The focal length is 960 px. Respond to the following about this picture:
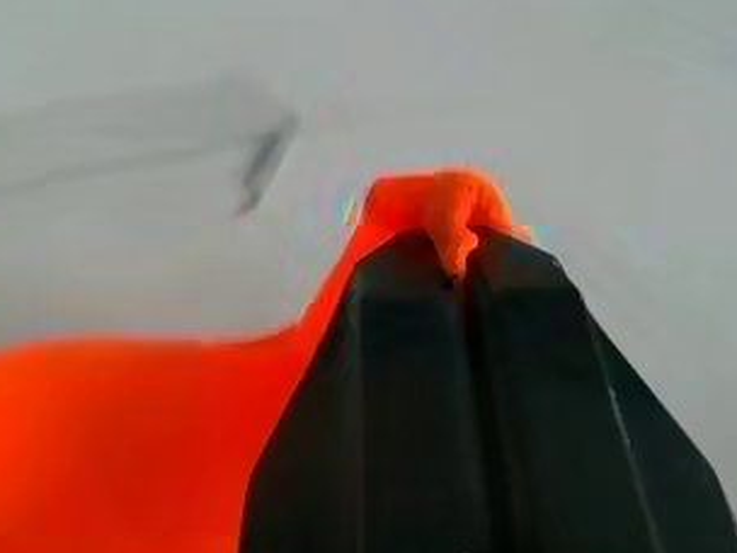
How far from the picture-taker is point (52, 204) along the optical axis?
0.224 meters

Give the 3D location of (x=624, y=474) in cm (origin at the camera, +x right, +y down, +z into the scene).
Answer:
(1.7, 1.3, 6.4)

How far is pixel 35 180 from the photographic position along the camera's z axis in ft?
0.747

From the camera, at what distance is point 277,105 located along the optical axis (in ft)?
0.968

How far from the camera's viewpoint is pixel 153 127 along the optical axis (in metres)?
0.262

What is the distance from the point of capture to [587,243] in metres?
0.303

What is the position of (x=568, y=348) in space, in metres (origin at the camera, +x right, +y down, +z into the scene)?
(0.015, 0.005, 0.073)

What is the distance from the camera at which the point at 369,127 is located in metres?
0.306

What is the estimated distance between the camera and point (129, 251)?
0.223 metres

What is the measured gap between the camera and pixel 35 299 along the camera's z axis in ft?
0.654

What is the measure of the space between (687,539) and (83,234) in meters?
0.183

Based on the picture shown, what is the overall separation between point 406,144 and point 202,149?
0.239 ft

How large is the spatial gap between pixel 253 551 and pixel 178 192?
0.628ft

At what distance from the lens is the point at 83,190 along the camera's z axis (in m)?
0.232

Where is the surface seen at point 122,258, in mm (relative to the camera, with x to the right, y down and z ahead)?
(-56, -4, 220)

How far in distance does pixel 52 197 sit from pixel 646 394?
0.184 metres
